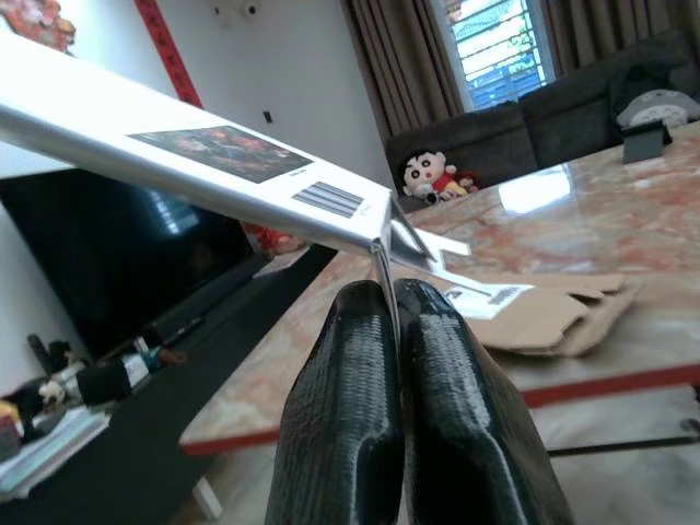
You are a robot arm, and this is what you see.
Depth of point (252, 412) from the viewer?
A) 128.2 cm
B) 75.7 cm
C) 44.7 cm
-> C) 44.7 cm
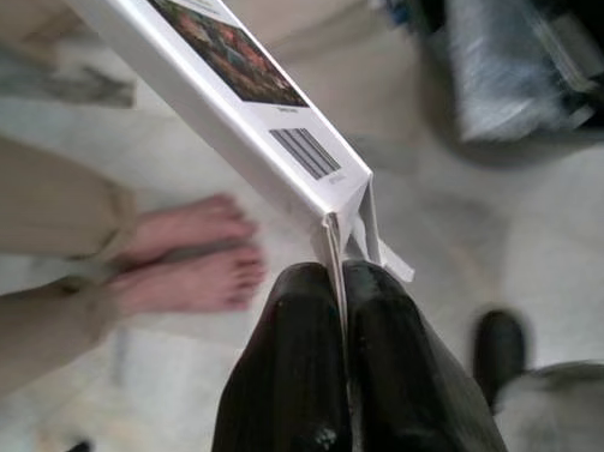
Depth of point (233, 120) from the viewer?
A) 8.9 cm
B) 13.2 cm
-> A) 8.9 cm
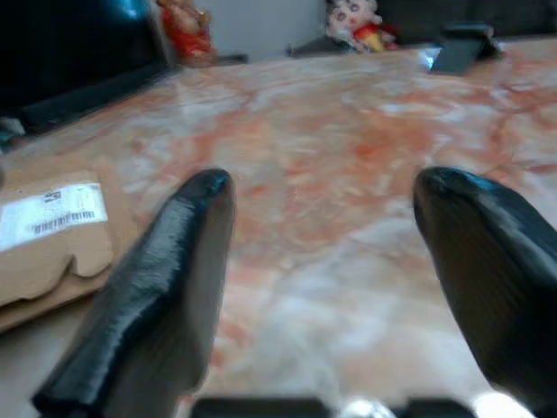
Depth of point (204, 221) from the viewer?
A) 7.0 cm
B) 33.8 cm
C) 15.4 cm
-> A) 7.0 cm
